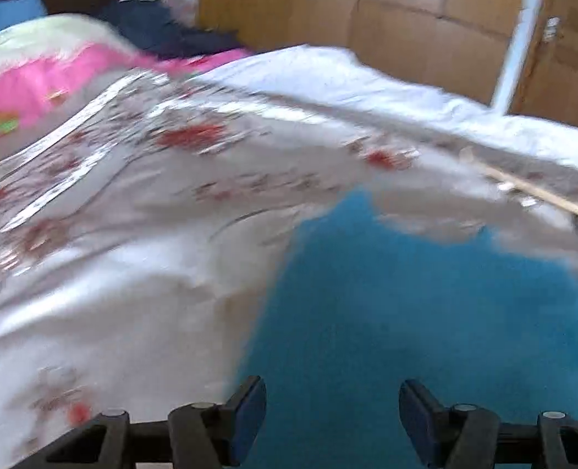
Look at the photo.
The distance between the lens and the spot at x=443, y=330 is 25cm.
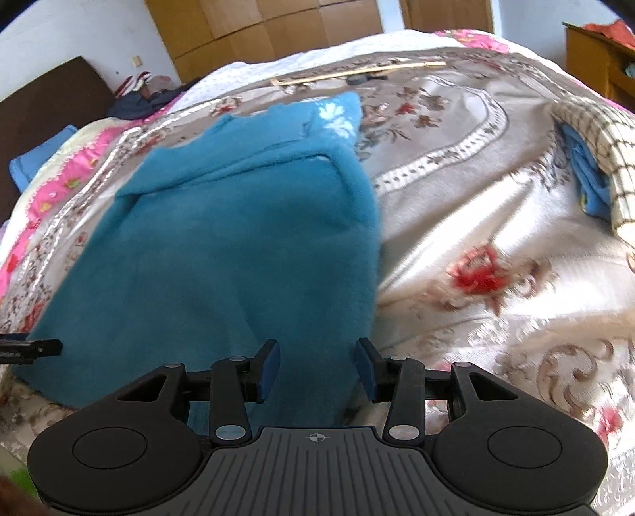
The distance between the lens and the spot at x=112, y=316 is 25cm.
